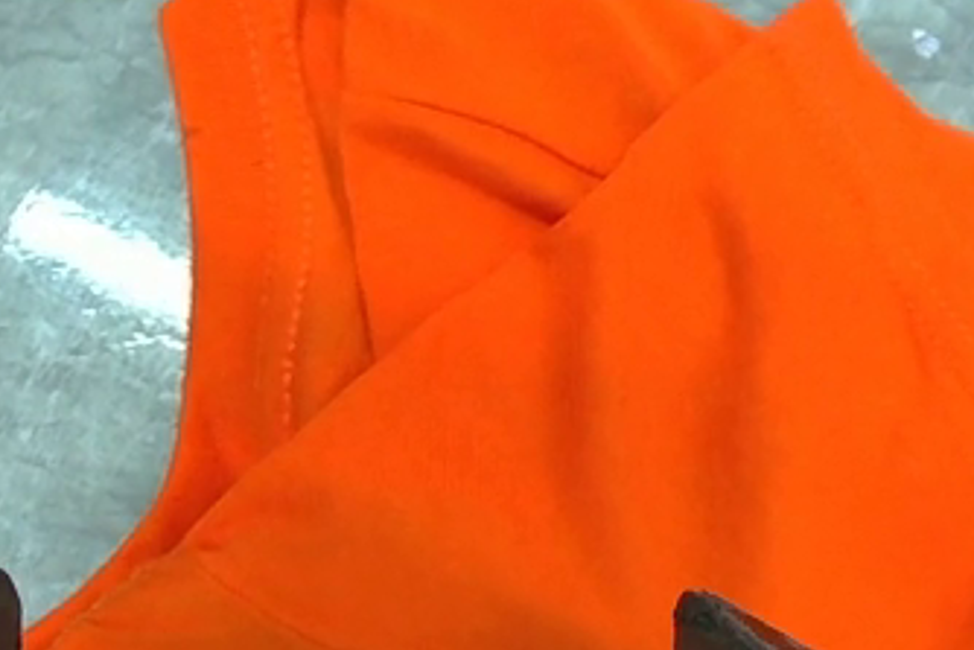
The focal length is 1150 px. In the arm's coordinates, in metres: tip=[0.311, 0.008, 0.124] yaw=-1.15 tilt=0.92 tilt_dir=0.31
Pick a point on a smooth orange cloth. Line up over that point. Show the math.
Smooth orange cloth: at (608, 301)
Spot straight below the gripper: (297, 572)
Error right in the image ~ 0.068 m
Error up in the image ~ 0.059 m
Image right, in the arm's axes = (cos(yaw), sin(yaw)) = (cos(-1.15), sin(-1.15)) = (0.408, -0.913)
Image up, in the arm's axes = (-sin(yaw), cos(yaw)) = (0.913, 0.408)
Move = error right * image right + error up * image up = 0.068 * (0.408, -0.913) + 0.059 * (0.913, 0.408) = (0.082, -0.038) m
Target = tip + move = (0.311, 0.008) + (0.082, -0.038) = (0.393, -0.030) m
Distance to move = sqrt(0.082**2 + (-0.038)**2) = 0.090 m
Lined up already (within 0.02 m)? 0.090 >= 0.02, so no
